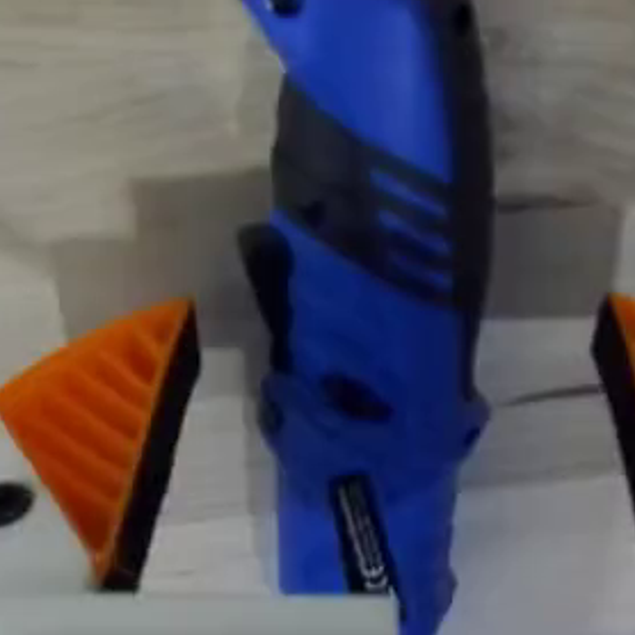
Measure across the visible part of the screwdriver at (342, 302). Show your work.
Real size: about 5.0 cm
Opposite edges: (256, 302), (484, 304)
Size in pixels = sqrt((484 - 256)^2 + (304 - 302)^2) = 228 px
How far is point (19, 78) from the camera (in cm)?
18.1
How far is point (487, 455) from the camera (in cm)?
24.7
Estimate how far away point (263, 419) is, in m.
0.199
